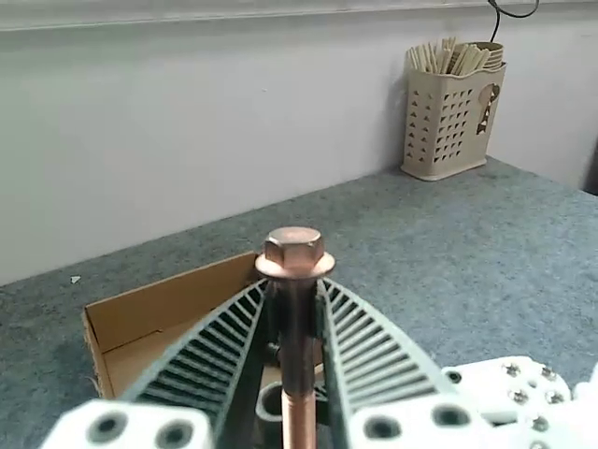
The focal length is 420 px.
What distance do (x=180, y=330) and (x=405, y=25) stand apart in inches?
19.53

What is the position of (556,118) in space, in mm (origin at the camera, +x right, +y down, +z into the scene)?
(555, -228, 910)

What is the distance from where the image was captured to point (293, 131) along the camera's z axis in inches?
22.12

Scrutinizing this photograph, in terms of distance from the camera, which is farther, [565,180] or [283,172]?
[565,180]

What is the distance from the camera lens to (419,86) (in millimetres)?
611

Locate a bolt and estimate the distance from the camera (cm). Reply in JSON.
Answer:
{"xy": [294, 255], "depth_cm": 11.8}

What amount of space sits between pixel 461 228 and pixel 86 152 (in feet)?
1.461

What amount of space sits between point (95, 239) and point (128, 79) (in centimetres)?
18.0

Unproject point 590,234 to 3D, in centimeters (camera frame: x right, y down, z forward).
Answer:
(36.6, 1.2, 52.9)

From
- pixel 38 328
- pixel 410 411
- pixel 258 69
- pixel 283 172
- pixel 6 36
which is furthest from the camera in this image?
pixel 283 172

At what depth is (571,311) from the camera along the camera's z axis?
1.352 feet

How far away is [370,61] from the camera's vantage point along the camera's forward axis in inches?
22.96

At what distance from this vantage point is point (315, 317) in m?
0.117

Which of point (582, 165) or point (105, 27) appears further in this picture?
point (582, 165)

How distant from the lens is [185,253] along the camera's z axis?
490 mm

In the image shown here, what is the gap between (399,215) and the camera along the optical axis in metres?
0.569

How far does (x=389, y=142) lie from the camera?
0.678m

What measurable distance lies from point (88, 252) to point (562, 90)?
930 millimetres
